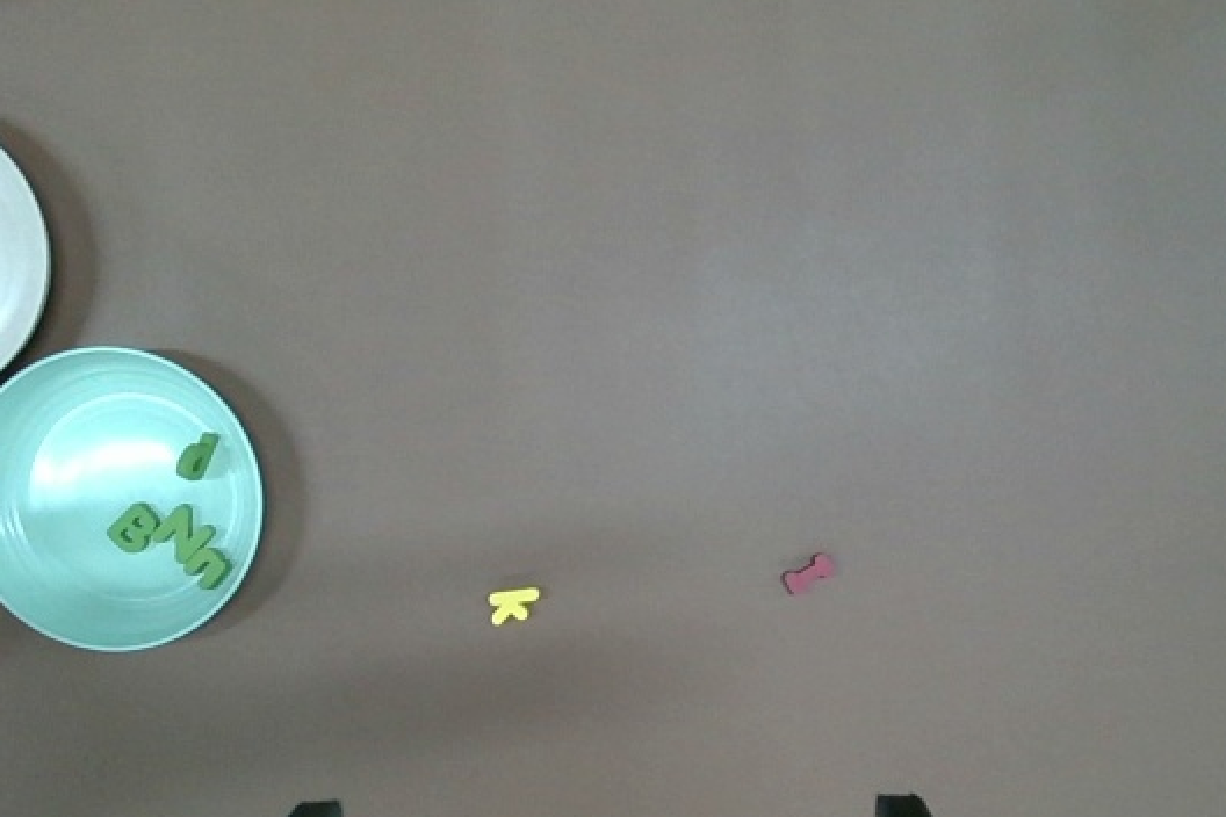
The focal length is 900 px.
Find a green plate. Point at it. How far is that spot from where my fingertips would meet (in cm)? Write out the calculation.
Where the fingertips would meet: at (612, 811), depth ≈ 16.4 cm
Green plate: at (87, 435), depth ≈ 59.5 cm
Forward = object depth − fingertip depth = 59.5 − 16.4 = 43.1 cm
Right of the fingertips ≈ -37.9 cm
Down from the fingertips ≈ -9.2 cm
Straight-line distance = √(forward² + right² + down²) = √(43.1² + (-37.9)² + (-9.2)²) = 58.1 cm
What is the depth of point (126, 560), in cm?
60.1
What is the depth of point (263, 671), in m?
0.61
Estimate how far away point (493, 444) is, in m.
0.60
